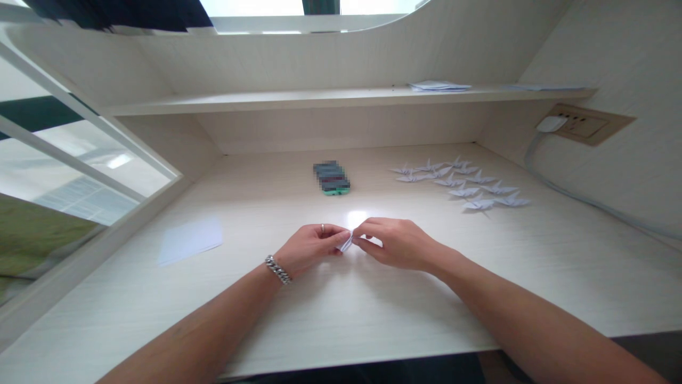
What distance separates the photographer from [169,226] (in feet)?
1.121

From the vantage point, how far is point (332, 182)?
1.406 ft

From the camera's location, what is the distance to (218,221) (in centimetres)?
35.0

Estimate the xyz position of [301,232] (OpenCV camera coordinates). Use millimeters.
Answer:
(-74, 82, 264)

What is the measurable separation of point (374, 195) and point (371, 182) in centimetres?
6.0

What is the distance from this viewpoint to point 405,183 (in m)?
0.448

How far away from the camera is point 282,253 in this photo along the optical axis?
0.738 feet

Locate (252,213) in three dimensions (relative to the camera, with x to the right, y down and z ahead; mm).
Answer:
(-209, 60, 368)

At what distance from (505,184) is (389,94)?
44.4cm

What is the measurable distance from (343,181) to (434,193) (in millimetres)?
230

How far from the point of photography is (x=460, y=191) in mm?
402

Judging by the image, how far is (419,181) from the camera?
45.2 centimetres

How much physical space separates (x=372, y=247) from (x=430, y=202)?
0.233 m

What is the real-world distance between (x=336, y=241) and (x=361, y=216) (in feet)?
0.363

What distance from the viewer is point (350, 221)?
337 millimetres

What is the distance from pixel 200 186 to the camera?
0.452 m

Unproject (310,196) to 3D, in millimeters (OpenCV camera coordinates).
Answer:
(-94, 12, 425)

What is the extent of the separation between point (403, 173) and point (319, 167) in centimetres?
24.5
